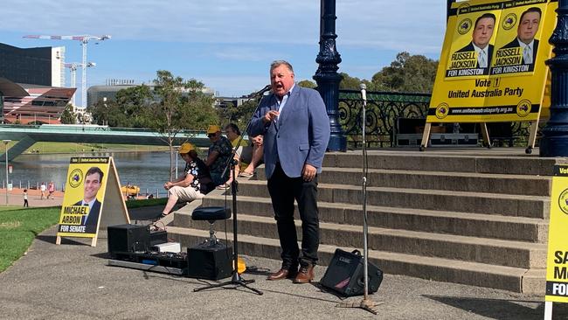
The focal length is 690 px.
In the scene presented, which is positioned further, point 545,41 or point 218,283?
point 545,41

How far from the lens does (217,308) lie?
18.4 ft

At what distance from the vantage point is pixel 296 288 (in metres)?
6.27

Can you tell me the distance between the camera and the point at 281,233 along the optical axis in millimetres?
6645

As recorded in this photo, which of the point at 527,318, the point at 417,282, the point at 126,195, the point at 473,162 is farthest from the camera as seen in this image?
the point at 126,195

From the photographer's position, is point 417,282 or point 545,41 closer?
point 417,282

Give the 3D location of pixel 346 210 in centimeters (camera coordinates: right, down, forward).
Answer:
(71, 57, 784)

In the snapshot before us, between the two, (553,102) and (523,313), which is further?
(553,102)

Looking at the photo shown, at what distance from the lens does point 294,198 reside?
21.9 feet

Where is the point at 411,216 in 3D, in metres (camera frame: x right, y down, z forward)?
(1.34, 0.59, 7.29)

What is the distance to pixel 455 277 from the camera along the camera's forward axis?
624 cm

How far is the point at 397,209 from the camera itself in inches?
301

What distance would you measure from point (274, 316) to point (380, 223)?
2521 mm

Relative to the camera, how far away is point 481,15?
921 centimetres

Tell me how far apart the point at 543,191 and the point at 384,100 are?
19.0 ft

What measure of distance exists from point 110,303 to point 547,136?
474 cm

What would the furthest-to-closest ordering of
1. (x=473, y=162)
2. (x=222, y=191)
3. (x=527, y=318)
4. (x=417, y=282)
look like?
(x=222, y=191) → (x=473, y=162) → (x=417, y=282) → (x=527, y=318)

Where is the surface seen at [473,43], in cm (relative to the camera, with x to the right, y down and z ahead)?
(252, -156, 923)

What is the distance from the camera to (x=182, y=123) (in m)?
55.9

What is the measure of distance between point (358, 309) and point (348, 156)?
3.76 meters

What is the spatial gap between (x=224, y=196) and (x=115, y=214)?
1.62 m

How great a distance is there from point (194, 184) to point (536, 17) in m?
5.28

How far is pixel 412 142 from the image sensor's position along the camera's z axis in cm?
1238
